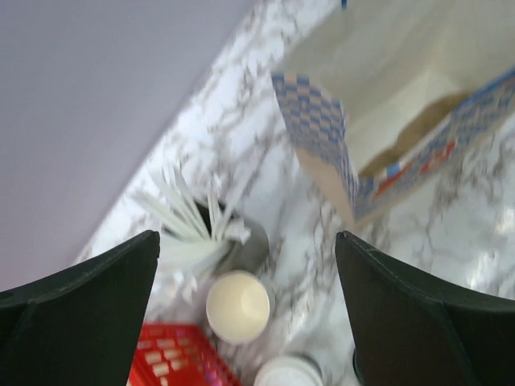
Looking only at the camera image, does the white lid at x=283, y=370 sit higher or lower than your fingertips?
lower
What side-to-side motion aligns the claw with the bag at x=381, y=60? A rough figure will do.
right by 17 cm
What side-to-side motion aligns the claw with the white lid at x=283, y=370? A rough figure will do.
right by 4 cm
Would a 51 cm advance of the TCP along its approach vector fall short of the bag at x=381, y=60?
no
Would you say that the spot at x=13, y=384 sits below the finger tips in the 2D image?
yes
